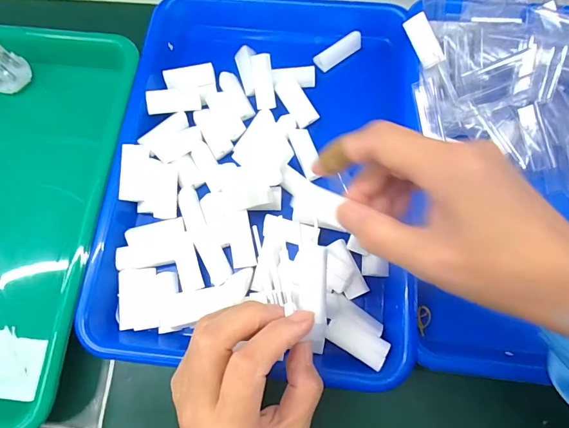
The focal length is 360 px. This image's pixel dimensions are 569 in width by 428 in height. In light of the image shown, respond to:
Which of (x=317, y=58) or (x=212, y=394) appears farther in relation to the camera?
(x=317, y=58)

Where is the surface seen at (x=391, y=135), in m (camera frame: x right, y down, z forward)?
(0.052, -0.038, 0.177)

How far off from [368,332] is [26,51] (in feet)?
1.281

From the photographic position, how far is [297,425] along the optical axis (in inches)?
8.24

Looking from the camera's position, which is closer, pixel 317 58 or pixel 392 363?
pixel 392 363

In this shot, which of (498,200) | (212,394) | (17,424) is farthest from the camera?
(17,424)

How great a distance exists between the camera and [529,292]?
6.30 inches

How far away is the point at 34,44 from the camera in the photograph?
1.102ft

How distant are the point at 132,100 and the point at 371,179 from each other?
22.3 centimetres

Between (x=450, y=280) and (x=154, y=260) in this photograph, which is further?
(x=154, y=260)

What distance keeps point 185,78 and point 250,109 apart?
6.9 centimetres

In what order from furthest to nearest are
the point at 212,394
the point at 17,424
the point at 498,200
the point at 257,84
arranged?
1. the point at 257,84
2. the point at 17,424
3. the point at 212,394
4. the point at 498,200

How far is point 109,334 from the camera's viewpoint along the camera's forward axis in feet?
0.902

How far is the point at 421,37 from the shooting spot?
1.025 ft

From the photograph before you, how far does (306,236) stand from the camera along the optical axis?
29.5cm

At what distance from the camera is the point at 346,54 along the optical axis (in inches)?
13.54

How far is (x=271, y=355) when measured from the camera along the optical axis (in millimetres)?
183

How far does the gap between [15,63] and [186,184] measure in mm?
205

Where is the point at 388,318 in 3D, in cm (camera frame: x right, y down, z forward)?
(8.0, 8.0, 27.9)

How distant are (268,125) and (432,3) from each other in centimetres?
18.9

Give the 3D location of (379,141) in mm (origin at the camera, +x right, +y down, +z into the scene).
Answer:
(47, -36, 179)

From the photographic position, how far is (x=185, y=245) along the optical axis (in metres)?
0.298

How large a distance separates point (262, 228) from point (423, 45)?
0.686 ft
